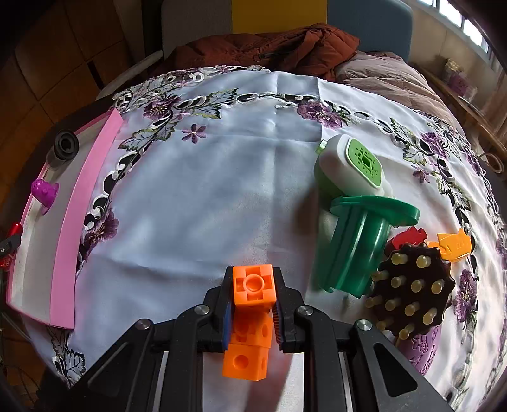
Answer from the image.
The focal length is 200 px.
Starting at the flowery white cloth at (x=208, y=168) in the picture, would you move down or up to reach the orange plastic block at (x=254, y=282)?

down

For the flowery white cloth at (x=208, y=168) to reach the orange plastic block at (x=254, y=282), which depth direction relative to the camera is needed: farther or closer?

closer

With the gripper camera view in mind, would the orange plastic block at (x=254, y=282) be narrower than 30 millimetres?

yes

